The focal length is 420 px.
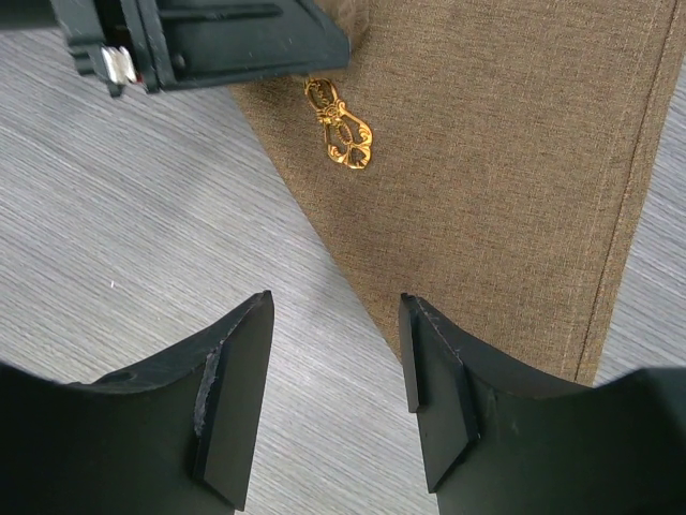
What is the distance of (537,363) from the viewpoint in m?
0.22

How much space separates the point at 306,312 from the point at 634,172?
0.19m

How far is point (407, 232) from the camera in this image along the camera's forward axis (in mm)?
227

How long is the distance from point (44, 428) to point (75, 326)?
25.2 cm

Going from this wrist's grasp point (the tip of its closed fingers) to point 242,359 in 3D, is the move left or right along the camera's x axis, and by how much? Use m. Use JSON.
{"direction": "left", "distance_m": 0.023}

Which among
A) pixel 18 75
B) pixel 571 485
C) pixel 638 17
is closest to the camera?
pixel 571 485

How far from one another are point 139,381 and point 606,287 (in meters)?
0.23

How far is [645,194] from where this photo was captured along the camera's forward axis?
0.21m

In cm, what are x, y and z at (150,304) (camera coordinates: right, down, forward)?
(-11.5, 2.8, 24.8)

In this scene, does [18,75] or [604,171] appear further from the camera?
[18,75]

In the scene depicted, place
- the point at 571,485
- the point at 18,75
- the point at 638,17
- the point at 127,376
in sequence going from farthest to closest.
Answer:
the point at 18,75 → the point at 638,17 → the point at 127,376 → the point at 571,485

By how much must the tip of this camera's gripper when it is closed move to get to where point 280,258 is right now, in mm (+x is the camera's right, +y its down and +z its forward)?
(-34, -17, 89)

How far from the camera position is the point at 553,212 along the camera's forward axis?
0.718 feet

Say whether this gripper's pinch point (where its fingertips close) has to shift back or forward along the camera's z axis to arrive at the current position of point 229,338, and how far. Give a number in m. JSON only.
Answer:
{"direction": "back", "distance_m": 0.049}

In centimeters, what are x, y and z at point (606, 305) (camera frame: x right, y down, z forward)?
(13.8, 2.5, 21.9)

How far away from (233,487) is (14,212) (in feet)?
0.81

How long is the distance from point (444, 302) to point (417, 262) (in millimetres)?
26

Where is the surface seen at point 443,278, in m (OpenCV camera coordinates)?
(0.053, 0.012, 0.228)

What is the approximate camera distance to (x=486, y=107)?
21.8 centimetres

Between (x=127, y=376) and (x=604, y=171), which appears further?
(x=604, y=171)

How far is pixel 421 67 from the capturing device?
220 millimetres

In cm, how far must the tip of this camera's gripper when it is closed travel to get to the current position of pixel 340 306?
8.8

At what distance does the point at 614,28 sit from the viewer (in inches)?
8.22

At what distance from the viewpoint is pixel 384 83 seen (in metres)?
0.22

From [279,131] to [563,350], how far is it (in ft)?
0.64

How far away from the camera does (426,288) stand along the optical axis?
8.98 inches

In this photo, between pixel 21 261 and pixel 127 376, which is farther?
pixel 21 261
